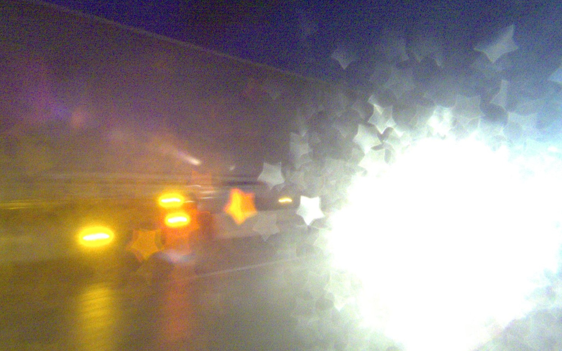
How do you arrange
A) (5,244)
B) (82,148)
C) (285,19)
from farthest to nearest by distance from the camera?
1. (82,148)
2. (5,244)
3. (285,19)

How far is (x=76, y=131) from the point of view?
5.70 metres

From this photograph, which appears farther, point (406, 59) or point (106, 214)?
point (106, 214)

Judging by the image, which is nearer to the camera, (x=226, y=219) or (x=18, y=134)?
(x=18, y=134)

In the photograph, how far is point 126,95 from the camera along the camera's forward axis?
6181 millimetres

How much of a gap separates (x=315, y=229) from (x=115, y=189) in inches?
195

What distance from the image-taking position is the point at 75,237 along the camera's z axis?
5704 millimetres

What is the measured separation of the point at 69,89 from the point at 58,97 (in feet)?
0.68

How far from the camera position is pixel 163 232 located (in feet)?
21.7

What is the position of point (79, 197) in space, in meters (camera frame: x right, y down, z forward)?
(-3.12, 0.33, 5.70)

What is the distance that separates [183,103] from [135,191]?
180 cm

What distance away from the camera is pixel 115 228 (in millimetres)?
6077

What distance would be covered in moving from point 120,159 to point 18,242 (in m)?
1.84

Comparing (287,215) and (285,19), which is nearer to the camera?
(285,19)

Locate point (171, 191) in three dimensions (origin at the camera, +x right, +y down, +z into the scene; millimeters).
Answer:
(-1994, 279, 6760)

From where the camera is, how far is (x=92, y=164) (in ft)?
19.0

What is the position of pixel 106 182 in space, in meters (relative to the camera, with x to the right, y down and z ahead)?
(-2.81, 0.11, 5.97)

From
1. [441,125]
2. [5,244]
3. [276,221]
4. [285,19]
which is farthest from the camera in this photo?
[441,125]

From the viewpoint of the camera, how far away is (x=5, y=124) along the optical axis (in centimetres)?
511

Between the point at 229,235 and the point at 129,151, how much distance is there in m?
2.63

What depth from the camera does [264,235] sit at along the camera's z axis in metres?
8.31

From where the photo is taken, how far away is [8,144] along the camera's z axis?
16.9ft

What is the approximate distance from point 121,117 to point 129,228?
1.77m
